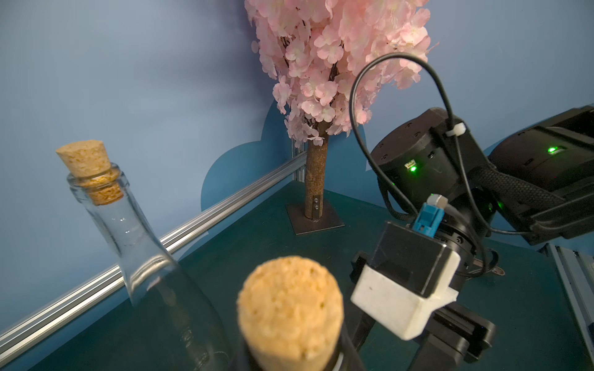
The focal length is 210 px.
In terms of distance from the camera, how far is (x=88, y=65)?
305 millimetres

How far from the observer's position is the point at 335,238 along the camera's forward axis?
549mm

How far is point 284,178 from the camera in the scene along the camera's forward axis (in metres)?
0.77

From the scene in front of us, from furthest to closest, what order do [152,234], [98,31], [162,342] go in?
[98,31] > [162,342] > [152,234]

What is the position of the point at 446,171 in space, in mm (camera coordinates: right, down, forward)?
(126, -23, 169)

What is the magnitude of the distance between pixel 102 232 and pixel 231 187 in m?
0.45

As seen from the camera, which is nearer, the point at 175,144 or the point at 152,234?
the point at 152,234

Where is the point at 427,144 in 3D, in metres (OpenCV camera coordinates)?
(0.110, -0.043, 0.169)

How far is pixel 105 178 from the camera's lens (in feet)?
0.44

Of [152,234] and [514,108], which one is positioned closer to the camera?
[152,234]

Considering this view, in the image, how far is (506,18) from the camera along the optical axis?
410mm

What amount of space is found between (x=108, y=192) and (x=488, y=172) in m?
0.28

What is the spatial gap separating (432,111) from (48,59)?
468mm

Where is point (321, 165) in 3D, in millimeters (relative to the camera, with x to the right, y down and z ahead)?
(73, -84, 527)

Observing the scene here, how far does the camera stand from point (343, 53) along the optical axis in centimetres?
32.0

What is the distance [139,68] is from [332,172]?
589mm

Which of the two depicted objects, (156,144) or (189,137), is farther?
(189,137)

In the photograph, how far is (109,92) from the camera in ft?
1.08

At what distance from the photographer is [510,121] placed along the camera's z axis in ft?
1.54

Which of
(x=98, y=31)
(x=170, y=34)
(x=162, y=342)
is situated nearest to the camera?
(x=162, y=342)

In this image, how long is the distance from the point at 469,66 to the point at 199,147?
636 millimetres

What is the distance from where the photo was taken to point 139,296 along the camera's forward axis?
169 mm

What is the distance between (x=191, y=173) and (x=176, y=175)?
36mm
